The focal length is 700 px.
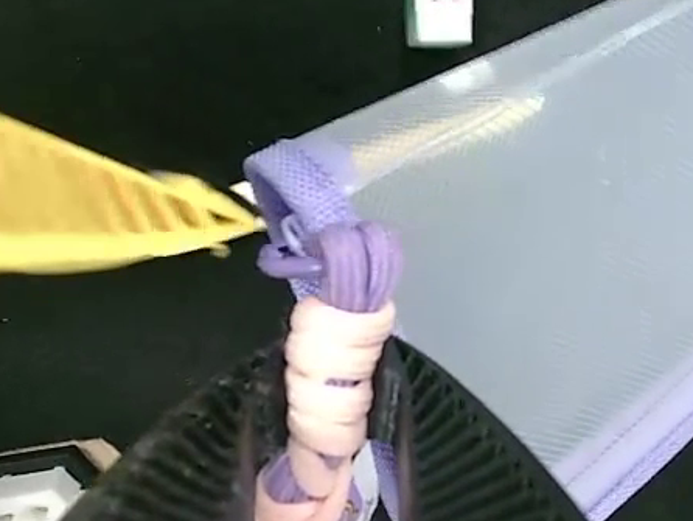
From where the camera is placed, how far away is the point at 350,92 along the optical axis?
0.697 ft

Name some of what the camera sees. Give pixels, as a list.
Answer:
- cord (347, 266)

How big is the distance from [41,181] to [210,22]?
0.138m

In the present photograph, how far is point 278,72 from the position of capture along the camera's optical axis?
20.9cm

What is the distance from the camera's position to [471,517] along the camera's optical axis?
87mm

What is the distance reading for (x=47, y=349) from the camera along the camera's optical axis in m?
0.214

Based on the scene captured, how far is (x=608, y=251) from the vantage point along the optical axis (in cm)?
22.7

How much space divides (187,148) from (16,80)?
48 mm

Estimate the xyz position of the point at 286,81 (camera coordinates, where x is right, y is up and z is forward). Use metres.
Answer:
(-0.017, 0.053, 0.210)

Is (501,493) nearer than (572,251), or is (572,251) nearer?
(501,493)

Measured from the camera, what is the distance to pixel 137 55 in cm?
20.4

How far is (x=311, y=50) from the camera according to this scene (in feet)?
0.687

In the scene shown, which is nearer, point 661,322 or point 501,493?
point 501,493

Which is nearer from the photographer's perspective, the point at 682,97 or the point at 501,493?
the point at 501,493

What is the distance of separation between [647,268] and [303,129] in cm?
12.3

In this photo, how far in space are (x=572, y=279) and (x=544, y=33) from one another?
78mm

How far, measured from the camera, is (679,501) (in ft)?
0.817

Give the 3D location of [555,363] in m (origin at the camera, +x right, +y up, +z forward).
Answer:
(0.070, -0.034, 0.230)
